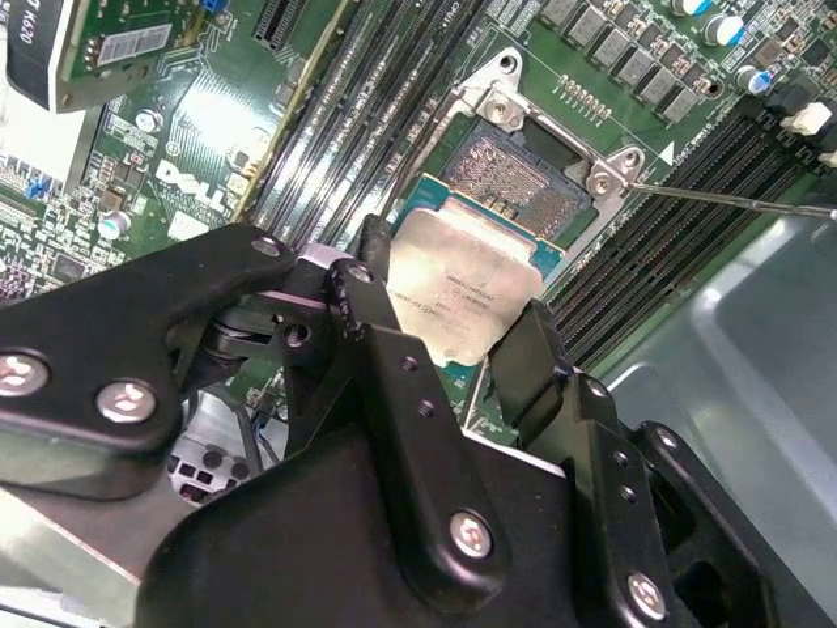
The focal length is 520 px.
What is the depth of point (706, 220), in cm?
19.5
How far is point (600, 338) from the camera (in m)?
0.23
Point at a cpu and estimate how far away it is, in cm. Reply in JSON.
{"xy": [464, 296], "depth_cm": 14.6}
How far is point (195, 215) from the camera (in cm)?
20.0
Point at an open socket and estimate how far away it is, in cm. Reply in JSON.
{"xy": [518, 175], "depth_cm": 18.6}
